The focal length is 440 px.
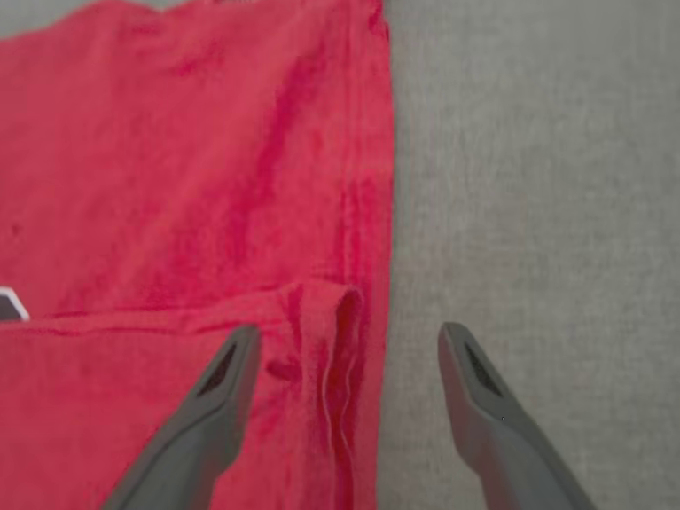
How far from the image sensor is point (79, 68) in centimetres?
20.8

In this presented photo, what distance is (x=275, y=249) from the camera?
0.160 m

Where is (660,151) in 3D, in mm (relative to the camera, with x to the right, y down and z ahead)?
(115, -37, 157)

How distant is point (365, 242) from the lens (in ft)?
0.499

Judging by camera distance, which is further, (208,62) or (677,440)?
(208,62)

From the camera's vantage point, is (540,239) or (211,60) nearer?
(540,239)

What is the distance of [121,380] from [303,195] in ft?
0.296

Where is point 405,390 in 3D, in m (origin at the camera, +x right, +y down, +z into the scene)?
(0.021, 0.044, 0.141)

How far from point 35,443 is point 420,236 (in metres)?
0.151

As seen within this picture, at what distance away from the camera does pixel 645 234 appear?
0.147 meters

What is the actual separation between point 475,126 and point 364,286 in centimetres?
7.8

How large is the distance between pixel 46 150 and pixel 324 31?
13.3 centimetres

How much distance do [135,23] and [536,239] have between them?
20.7 cm

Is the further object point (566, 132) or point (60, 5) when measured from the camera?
point (60, 5)

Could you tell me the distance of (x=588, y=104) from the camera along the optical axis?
0.168 metres

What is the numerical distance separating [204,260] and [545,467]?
0.417 ft

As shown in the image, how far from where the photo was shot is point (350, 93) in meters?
0.175

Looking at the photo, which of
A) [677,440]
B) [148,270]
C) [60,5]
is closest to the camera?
[677,440]

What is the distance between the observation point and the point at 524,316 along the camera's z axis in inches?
5.63

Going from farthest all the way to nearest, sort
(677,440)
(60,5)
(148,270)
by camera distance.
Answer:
(60,5), (148,270), (677,440)

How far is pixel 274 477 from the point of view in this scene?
5.06 inches

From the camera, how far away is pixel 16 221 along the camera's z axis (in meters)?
0.183

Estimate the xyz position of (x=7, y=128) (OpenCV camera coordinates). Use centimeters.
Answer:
(-15.6, -6.0, 20.3)
